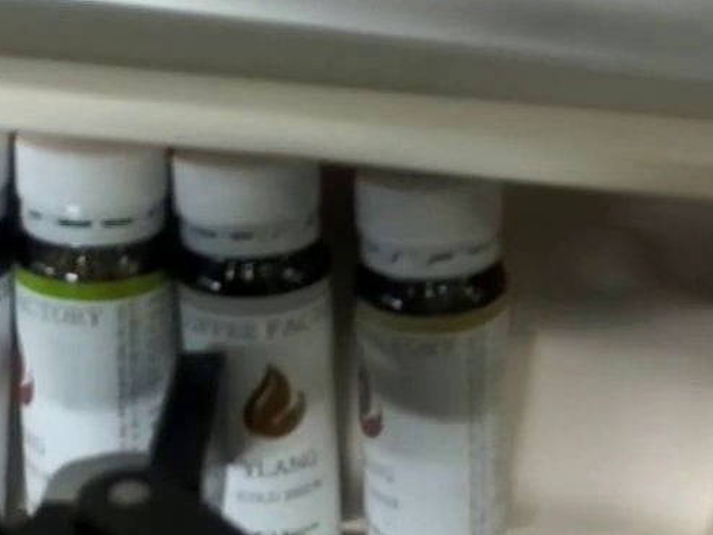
Estimate, in the real 3D scene, the distance from the gold-banded bottle at pixel (435, 448) to the grey-banded bottle at pixel (271, 376).
Answer:
2.8 cm
What is the depth value of the gold-banded bottle at pixel (435, 448)?
Answer:
16.4 cm
How far does the camera sit from the grey-banded bottle at pixel (271, 376)?
Answer:
16.1 cm
Distance of the point at (119, 237) from the lens?
Answer:
15.4 cm
